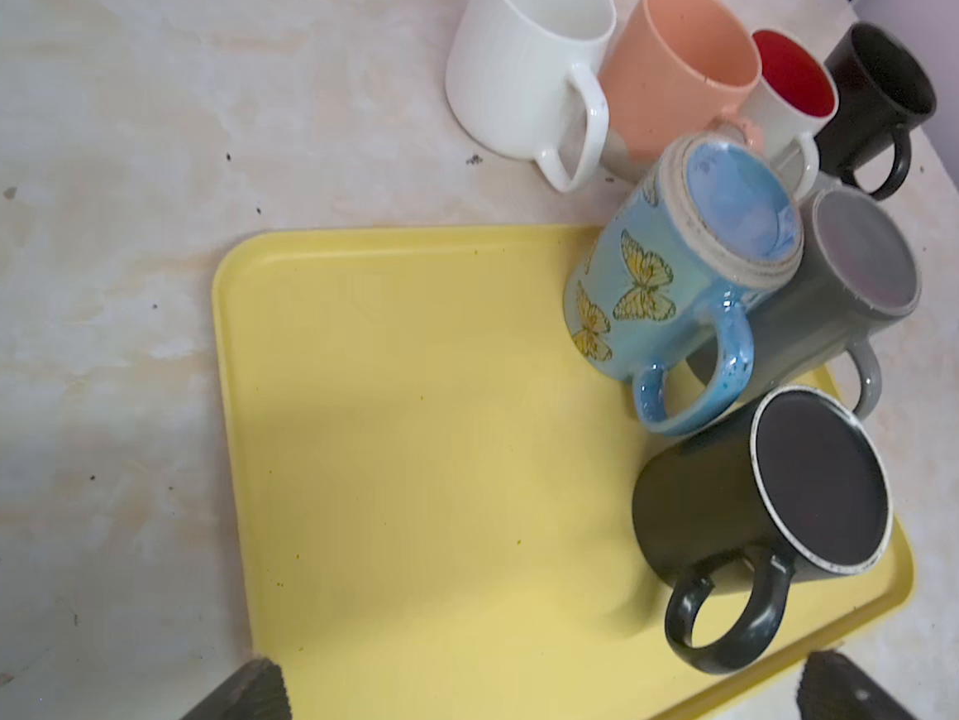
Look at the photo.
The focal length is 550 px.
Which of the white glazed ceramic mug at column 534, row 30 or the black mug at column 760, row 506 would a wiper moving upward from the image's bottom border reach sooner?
the black mug
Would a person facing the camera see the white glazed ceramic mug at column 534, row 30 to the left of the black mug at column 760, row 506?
no
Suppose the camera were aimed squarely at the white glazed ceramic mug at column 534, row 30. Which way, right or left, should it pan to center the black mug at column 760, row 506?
right
